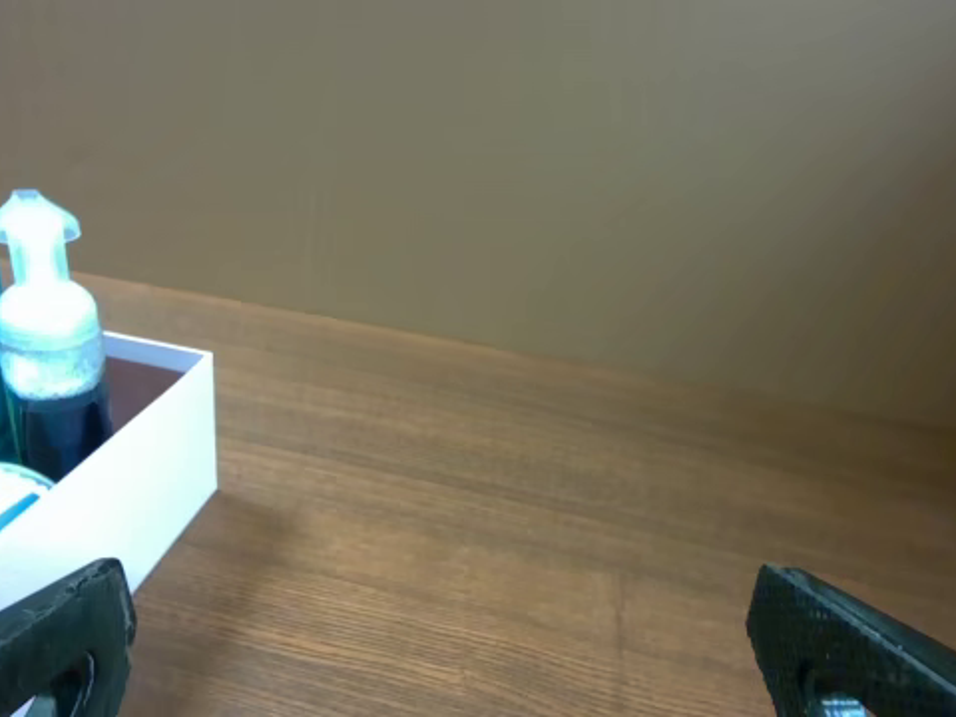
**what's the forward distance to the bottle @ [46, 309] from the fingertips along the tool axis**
8.1in

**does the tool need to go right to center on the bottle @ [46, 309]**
No

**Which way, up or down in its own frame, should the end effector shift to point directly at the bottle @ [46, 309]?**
Down

